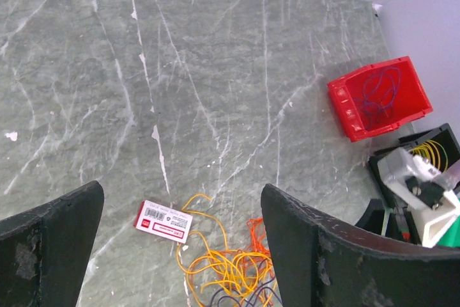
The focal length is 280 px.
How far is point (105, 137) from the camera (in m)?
0.372
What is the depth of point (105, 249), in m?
0.341
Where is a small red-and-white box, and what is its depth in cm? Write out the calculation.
Position in the image: (161, 220)
Edges: (138, 213), (188, 230)
Size in pixels = sqrt((188 - 138)^2 + (230 - 213)^2) = 53 px
Real size ≈ 7.0 cm
Depth = focal length * real size / size in pixels = 280 * 7.0 / 53 = 37.0 cm
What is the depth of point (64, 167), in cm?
34.5
